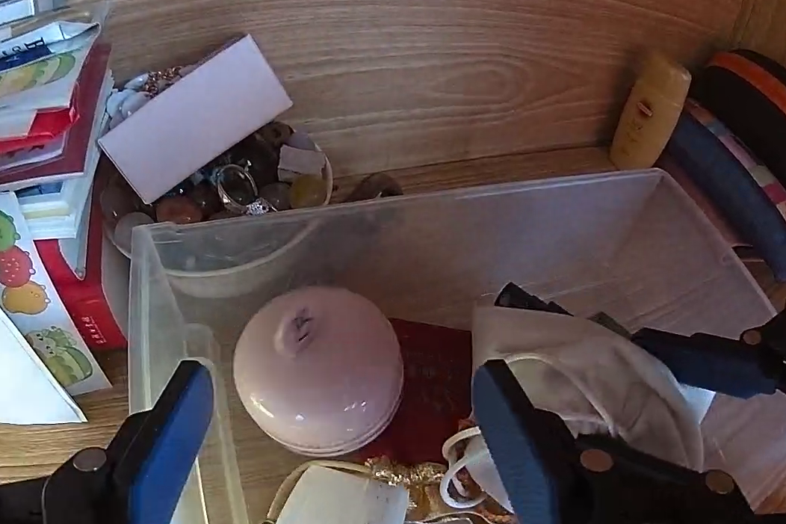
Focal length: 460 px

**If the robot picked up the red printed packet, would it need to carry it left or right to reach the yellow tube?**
right

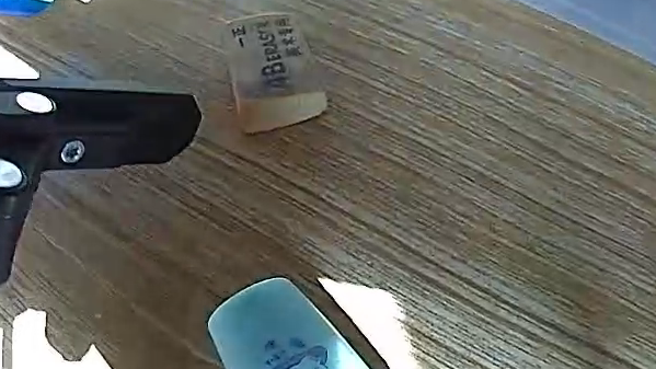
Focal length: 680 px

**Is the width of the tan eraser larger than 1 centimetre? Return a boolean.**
True

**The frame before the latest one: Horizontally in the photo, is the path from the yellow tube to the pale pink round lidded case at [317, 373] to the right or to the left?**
left

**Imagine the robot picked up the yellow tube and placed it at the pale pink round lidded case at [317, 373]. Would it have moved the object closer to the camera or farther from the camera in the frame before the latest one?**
closer

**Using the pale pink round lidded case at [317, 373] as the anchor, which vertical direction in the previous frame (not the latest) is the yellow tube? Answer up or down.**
up

